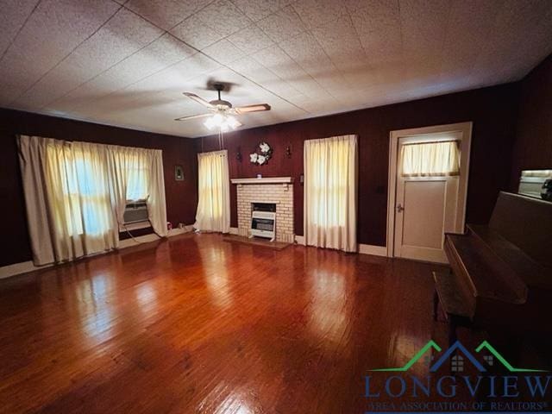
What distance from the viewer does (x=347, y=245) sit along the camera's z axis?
4.18 m

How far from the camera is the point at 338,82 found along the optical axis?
2795 millimetres

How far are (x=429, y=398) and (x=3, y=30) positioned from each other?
3.98 meters

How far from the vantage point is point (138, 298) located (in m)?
2.69

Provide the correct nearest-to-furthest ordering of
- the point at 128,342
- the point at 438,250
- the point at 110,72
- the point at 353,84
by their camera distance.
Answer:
the point at 128,342 < the point at 110,72 < the point at 353,84 < the point at 438,250

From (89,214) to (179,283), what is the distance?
273 cm

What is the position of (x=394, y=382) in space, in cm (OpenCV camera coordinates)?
(82, 121, 153)

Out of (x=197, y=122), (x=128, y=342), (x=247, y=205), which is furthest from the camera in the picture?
(x=247, y=205)

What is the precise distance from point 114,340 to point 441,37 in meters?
3.90

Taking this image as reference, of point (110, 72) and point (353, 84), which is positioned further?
point (353, 84)

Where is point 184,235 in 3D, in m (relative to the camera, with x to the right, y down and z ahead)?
(-2.45, 0.75, 5.94)

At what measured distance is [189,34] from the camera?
179cm

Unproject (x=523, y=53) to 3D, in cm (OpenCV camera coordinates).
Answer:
(241, -149, 216)

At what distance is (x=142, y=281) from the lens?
3.15 metres

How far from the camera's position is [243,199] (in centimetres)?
557

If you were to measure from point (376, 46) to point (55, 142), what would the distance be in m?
5.09

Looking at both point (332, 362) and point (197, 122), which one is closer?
point (332, 362)

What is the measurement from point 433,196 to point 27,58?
5.15m

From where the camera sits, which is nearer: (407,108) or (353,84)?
(353,84)

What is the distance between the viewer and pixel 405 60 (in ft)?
7.48

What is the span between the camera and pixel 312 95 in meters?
3.23

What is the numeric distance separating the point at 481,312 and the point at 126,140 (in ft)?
19.9

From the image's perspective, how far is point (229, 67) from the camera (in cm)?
234
